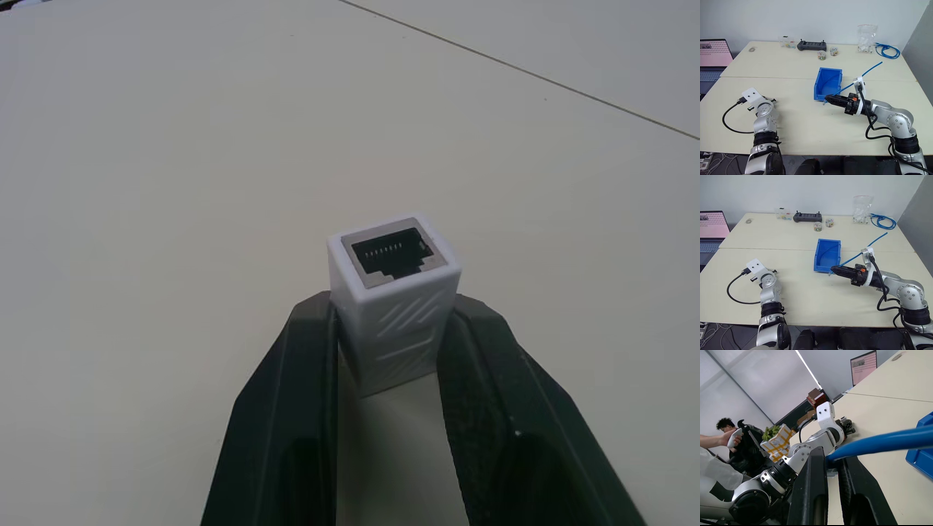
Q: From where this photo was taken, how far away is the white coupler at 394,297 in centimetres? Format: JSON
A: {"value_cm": 7.4}
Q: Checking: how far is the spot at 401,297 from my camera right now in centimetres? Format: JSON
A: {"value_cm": 7.4}
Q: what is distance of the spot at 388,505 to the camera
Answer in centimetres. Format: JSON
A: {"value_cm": 8.2}
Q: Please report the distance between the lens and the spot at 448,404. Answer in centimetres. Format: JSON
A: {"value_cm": 8.2}
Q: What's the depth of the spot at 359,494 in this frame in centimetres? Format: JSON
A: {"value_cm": 8.3}
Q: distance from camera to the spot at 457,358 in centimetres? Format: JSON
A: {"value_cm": 7.6}
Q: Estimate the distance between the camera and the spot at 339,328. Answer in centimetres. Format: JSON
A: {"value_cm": 9.0}
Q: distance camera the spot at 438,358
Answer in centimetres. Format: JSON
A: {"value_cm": 8.9}
